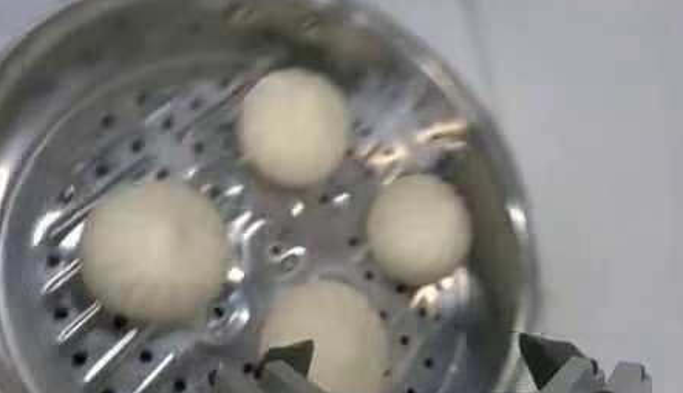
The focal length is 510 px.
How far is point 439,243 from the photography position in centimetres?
31.5

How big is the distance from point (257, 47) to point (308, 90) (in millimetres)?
64

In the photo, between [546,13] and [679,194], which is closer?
[679,194]

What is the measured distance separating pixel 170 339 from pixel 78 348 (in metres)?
0.043

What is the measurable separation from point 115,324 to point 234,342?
6.2cm

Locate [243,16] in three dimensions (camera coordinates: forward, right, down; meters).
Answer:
(0.340, -0.061, -0.114)

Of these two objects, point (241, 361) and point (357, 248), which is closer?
point (241, 361)

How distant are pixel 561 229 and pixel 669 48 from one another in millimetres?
212

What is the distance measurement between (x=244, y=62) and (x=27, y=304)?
200mm

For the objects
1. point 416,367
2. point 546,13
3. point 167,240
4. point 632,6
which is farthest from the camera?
point 546,13

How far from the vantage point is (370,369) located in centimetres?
26.6

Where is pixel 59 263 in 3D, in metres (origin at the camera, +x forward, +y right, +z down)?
(0.282, -0.148, 0.036)

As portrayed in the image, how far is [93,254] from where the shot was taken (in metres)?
0.263

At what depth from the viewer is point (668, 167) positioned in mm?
456

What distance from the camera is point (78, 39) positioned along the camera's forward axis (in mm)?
279

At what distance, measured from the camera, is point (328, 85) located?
1.101ft

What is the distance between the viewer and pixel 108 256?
0.849 feet

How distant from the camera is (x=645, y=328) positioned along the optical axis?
44.8cm

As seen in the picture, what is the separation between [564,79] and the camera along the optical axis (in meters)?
0.572

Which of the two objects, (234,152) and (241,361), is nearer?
(241,361)

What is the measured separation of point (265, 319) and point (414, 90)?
0.618 ft

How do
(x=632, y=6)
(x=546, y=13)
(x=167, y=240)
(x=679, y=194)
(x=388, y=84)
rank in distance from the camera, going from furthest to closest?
(x=546, y=13) → (x=632, y=6) → (x=679, y=194) → (x=388, y=84) → (x=167, y=240)

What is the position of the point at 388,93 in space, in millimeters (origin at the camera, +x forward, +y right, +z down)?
(367, 35, -73)
